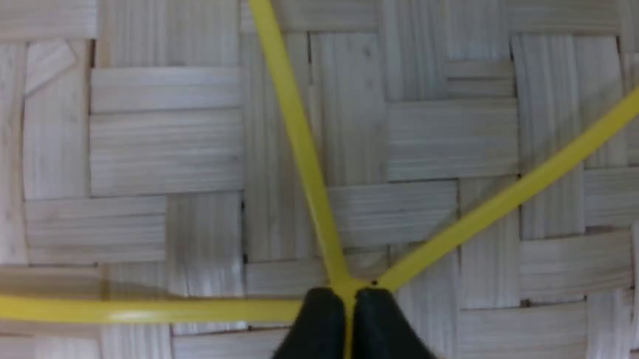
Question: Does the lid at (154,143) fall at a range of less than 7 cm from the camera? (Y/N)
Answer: N

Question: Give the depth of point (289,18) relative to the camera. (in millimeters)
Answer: Close to 142 mm.

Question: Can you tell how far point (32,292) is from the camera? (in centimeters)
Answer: Approximately 14.4 cm.

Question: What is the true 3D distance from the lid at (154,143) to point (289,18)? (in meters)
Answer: My estimate is 0.039 m.

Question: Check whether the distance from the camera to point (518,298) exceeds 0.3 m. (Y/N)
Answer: N

